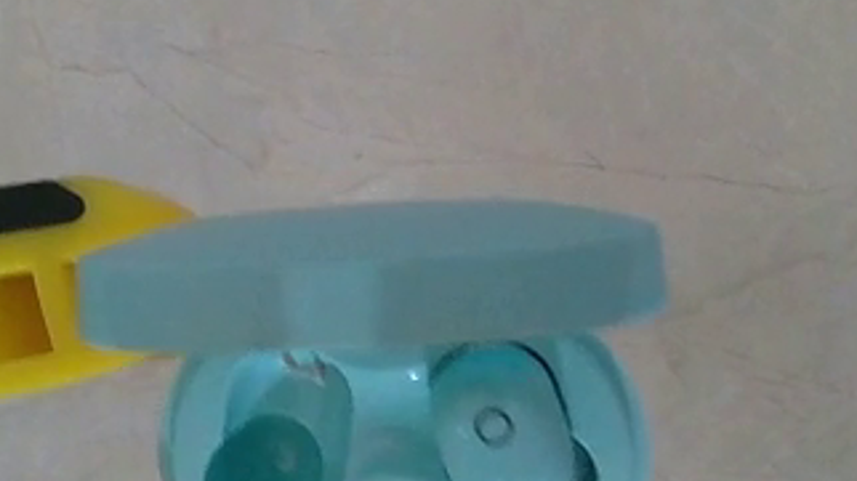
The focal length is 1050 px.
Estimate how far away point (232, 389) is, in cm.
12.8
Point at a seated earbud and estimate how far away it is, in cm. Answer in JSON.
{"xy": [501, 423], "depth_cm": 11.7}
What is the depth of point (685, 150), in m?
0.298
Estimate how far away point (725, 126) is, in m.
0.294
